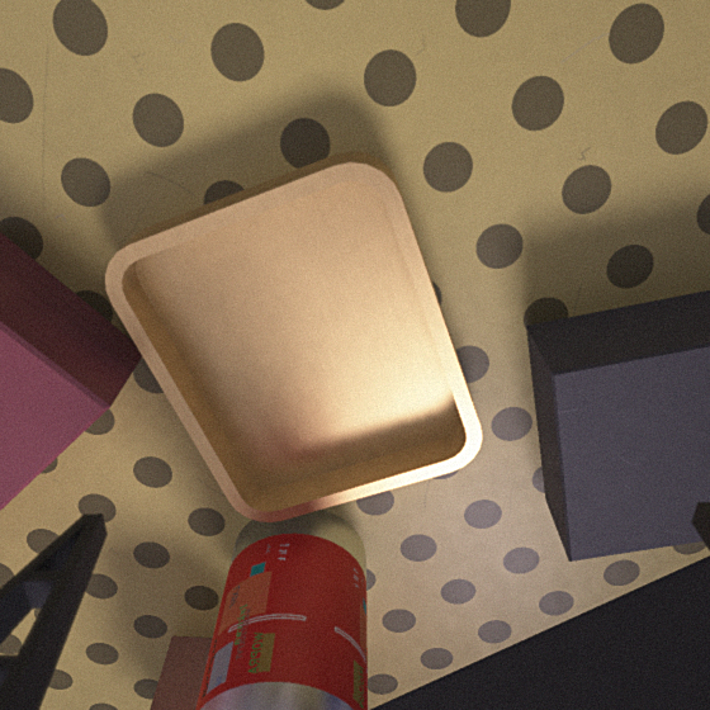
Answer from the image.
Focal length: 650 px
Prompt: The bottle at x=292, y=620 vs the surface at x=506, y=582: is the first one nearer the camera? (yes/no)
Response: Yes.

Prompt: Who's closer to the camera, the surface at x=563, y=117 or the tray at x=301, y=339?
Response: The surface at x=563, y=117.

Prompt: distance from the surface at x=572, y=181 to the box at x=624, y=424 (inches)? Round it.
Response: 3 inches.

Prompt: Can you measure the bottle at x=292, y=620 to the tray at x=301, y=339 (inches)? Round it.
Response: 3 inches.

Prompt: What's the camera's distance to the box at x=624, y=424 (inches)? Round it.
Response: 8 inches.

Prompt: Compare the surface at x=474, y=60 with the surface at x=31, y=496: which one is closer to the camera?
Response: The surface at x=474, y=60.

